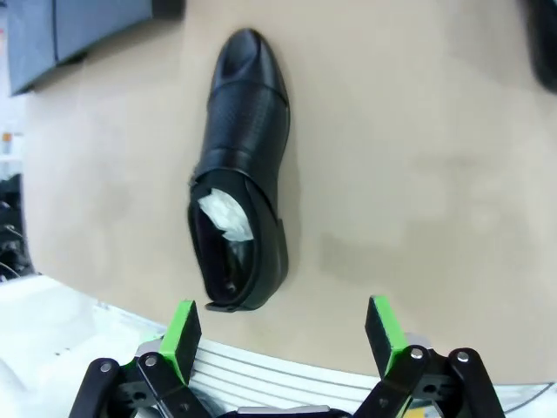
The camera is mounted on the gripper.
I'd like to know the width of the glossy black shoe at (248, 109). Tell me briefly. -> Something like 2.8 inches.
